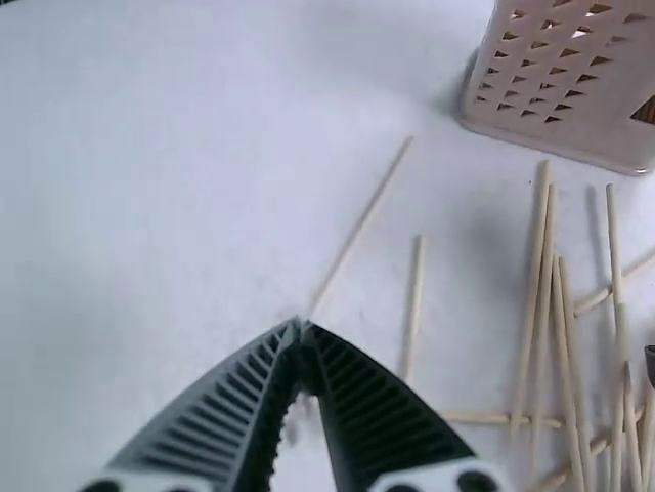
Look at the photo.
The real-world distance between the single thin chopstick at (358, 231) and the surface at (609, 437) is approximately 18.6cm.
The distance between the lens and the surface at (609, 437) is 26.7cm.
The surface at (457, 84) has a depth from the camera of 29.9cm.
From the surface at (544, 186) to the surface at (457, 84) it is 8.4cm.
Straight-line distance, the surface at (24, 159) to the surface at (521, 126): 32.6cm.
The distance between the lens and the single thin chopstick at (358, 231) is 29.4cm.
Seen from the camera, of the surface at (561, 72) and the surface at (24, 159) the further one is the surface at (24, 159).
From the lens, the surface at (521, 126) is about 29.0cm away.
